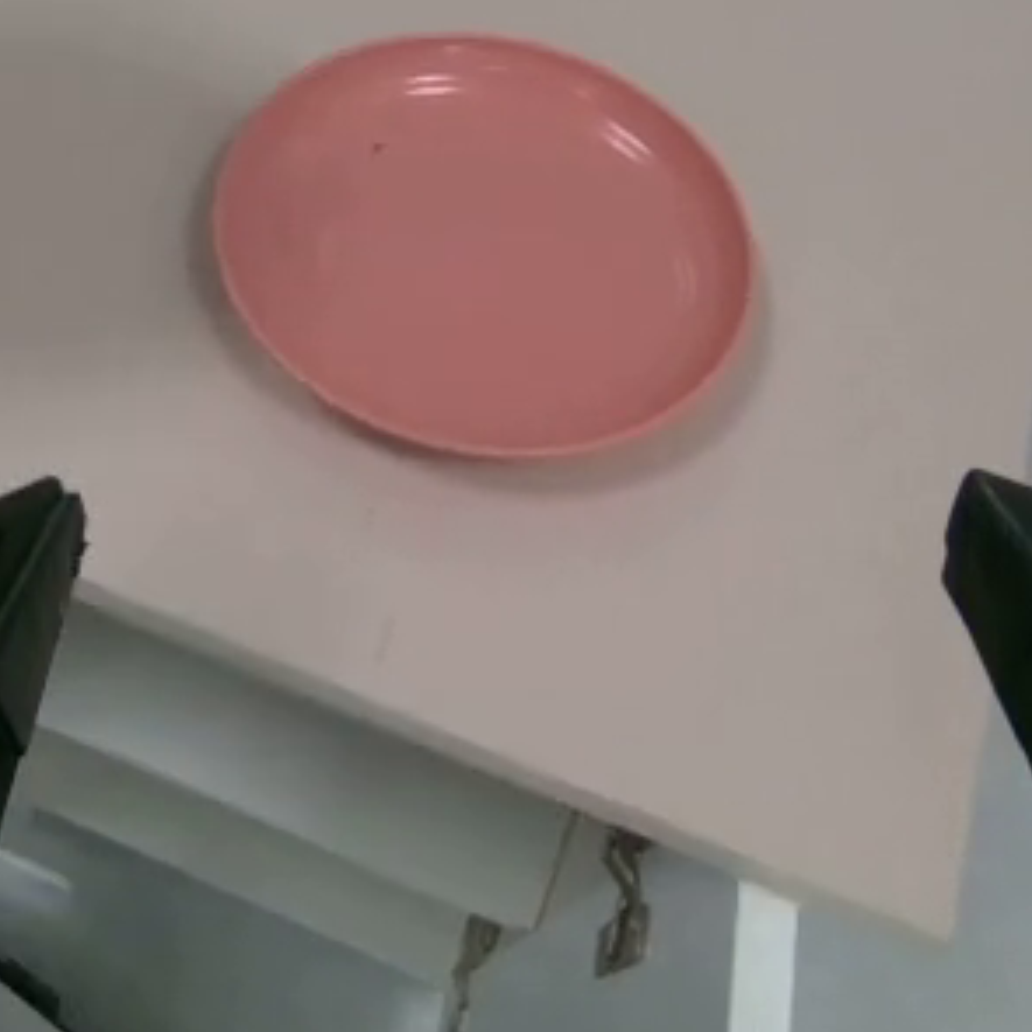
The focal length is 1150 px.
Q1. Does the width of the plate exceed 210 mm?
(A) No (B) Yes
A1. (A)

Q2. In this picture, how far from the camera is the plate?
(A) 554 mm (B) 371 mm
A2. (B)

